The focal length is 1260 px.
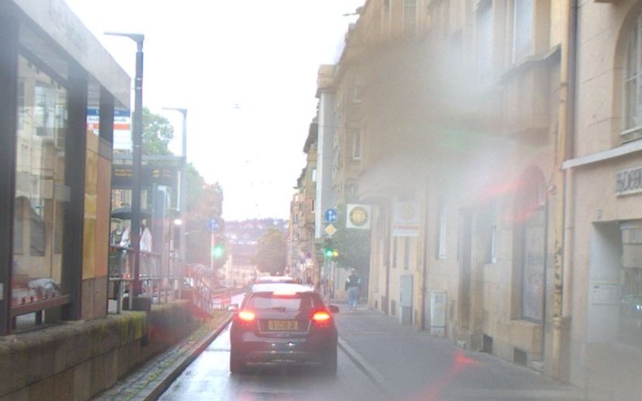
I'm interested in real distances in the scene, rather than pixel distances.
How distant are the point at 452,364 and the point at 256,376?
3.72m

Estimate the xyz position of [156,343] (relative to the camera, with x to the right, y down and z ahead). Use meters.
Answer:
(-2.79, 2.31, 21.26)

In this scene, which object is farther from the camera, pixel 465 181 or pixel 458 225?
pixel 458 225

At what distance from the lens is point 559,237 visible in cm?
1921

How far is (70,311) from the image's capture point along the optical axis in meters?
13.3

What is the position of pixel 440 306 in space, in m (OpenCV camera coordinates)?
(3.02, 2.56, 31.70)

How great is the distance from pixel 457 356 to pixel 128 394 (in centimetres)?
1047

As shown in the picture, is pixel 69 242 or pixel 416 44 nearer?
pixel 69 242

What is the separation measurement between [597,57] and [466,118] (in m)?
10.5

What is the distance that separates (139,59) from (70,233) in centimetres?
644

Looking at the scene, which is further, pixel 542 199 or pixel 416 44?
pixel 416 44

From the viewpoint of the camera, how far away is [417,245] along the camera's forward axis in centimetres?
3936

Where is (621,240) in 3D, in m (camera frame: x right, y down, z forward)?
(4.17, 0.53, 17.57)

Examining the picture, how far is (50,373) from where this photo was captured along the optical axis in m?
10.5

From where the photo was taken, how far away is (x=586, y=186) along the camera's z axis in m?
18.0

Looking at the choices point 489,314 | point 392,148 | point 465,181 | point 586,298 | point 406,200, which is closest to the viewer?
point 586,298

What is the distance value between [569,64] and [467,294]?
9799mm

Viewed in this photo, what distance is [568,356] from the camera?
1837cm

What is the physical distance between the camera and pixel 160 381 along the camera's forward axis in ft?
56.1

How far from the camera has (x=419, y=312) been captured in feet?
114

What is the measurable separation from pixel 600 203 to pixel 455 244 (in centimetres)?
1370

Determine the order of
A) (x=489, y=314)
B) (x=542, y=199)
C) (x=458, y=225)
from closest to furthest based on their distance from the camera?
(x=542, y=199), (x=489, y=314), (x=458, y=225)

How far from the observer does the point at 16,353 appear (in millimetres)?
9098
